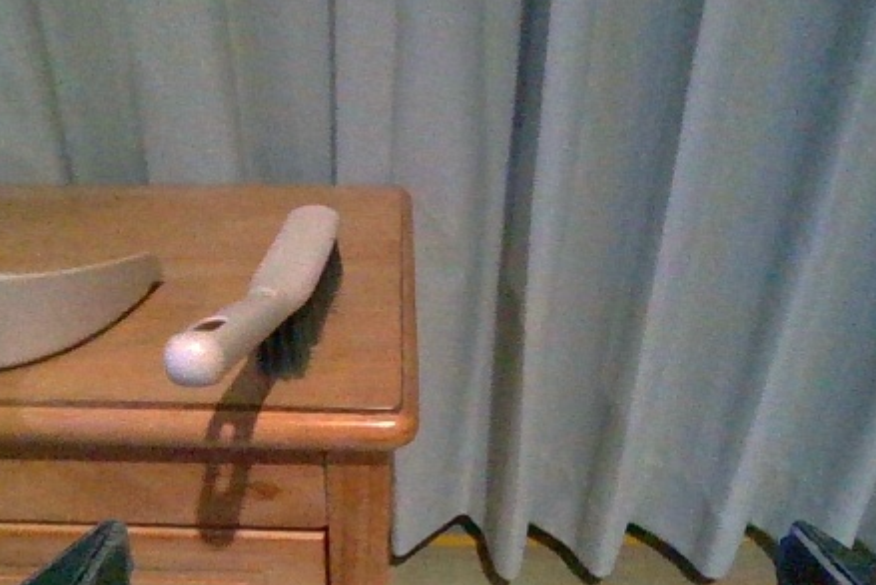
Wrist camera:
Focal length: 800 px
Say whether the brush is left of the gripper. Answer yes or no.
=> yes
Project the fingertip-to-brush vector onto the approach axis: how long is it? (in centimetres) Tell me briefly.
=> Approximately 36 centimeters.
